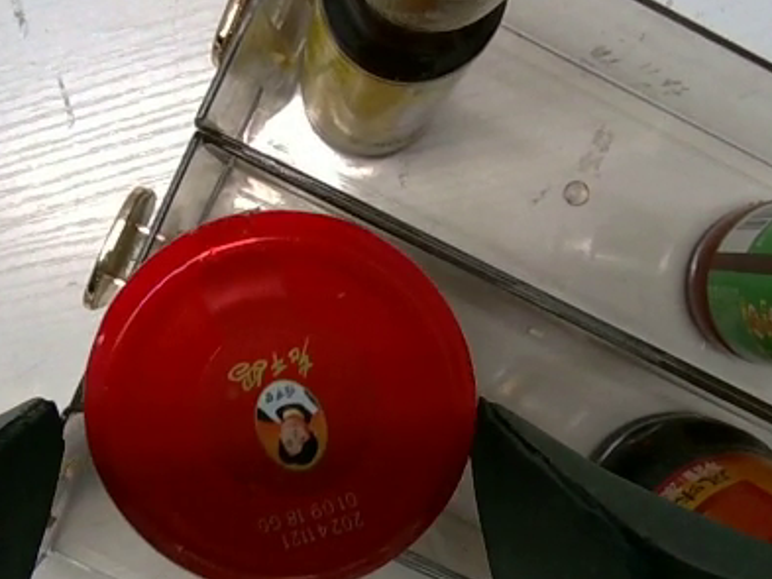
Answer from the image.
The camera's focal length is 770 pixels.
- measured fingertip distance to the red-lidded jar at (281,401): 23 mm
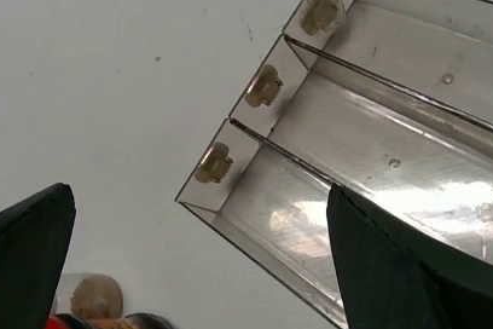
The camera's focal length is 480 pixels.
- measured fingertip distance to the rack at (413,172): 262 mm
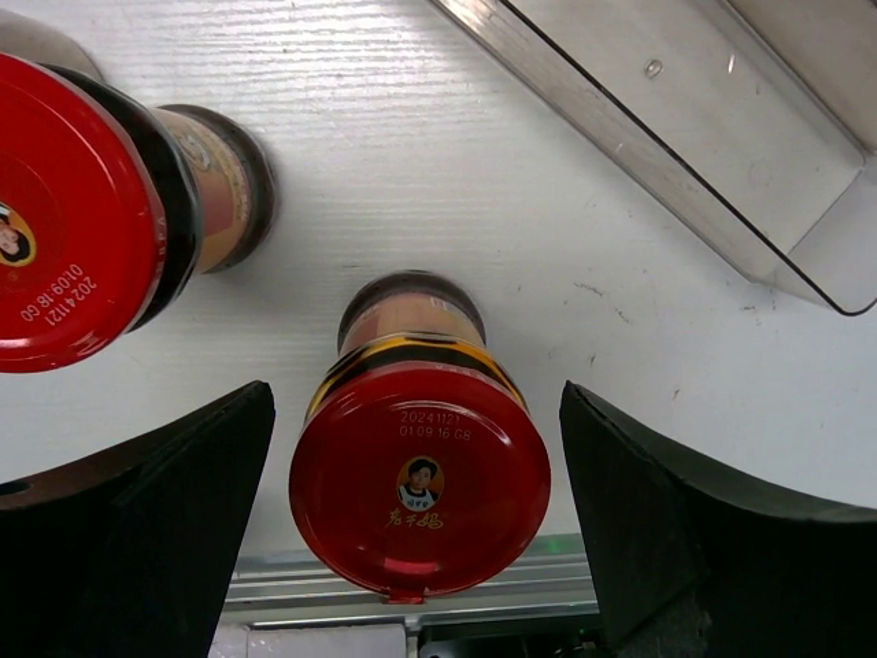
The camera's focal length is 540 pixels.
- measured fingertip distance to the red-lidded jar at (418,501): 39 mm
